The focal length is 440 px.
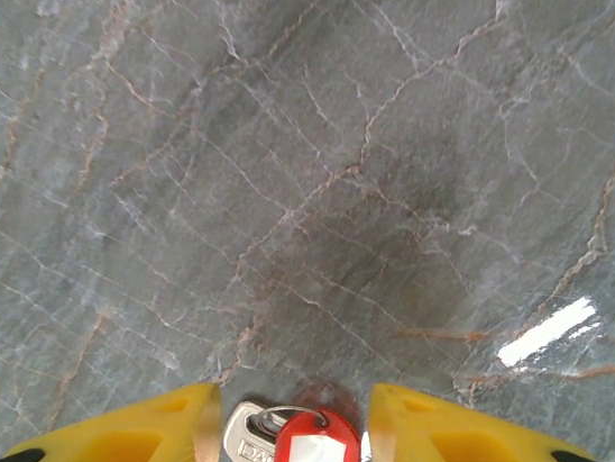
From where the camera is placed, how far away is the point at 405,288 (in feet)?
0.356

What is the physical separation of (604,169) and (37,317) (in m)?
0.157

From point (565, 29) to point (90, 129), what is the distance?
0.119 meters

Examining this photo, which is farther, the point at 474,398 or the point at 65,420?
the point at 65,420

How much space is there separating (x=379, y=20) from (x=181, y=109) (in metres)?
0.054

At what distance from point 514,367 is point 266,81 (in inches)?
3.62

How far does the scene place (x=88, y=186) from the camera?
0.401 ft

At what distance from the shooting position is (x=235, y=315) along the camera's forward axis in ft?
0.387

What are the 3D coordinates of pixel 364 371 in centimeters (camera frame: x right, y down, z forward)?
(1.5, 3.6, 11.3)

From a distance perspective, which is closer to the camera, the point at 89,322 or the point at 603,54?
the point at 603,54

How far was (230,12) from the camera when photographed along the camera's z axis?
0.109 m

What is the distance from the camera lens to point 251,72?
110 mm

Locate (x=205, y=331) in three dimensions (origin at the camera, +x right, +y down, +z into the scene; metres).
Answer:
(-0.028, 0.028, 0.120)

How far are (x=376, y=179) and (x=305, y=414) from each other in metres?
0.064

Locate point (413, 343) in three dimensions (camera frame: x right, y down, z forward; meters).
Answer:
(0.026, 0.028, 0.109)

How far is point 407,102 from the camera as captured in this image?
0.104 m

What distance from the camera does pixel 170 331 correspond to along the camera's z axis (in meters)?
0.122

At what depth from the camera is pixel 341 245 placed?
0.110 m

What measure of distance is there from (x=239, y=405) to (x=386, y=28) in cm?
10.4

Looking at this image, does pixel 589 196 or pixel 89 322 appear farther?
pixel 89 322

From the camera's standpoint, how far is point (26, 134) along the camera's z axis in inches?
4.90
